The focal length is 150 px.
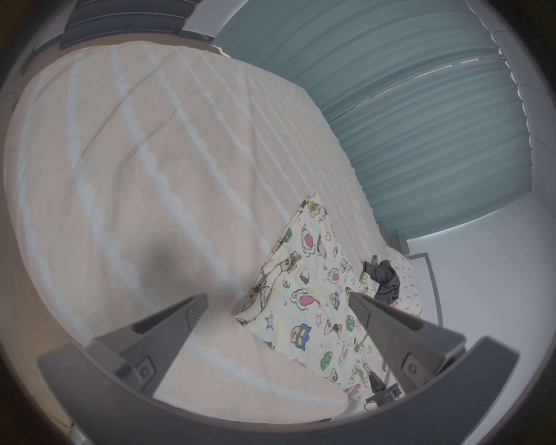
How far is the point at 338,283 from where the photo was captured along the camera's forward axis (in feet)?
1.174

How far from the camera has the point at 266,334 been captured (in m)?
0.148

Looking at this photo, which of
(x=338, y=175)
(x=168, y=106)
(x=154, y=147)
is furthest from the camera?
(x=338, y=175)

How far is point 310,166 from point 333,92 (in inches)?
46.35

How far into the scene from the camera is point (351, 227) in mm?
578

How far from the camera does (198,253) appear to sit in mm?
147

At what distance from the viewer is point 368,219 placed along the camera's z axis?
3.119 feet

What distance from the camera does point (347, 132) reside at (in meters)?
1.176

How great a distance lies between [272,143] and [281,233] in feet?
0.701

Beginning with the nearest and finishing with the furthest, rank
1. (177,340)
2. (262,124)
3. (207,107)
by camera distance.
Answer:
(177,340)
(207,107)
(262,124)

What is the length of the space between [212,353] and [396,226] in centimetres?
214.8

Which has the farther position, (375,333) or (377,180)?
(377,180)

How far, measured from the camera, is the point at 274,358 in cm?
16.4

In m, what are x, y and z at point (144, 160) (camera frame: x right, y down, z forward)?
(-0.145, -0.068, 0.124)

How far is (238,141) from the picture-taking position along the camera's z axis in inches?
9.56

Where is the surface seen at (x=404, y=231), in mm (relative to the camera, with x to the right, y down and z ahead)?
(1627, 119, 1562)

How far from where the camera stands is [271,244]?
23.3 cm

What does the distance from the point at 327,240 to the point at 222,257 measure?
278 millimetres

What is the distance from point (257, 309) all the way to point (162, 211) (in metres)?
0.144

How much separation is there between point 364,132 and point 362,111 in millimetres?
195

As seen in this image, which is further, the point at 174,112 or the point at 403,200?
the point at 403,200

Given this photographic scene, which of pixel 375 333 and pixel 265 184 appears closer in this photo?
pixel 375 333

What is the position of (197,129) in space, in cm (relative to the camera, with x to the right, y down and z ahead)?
(-11.9, -13.7, 18.5)
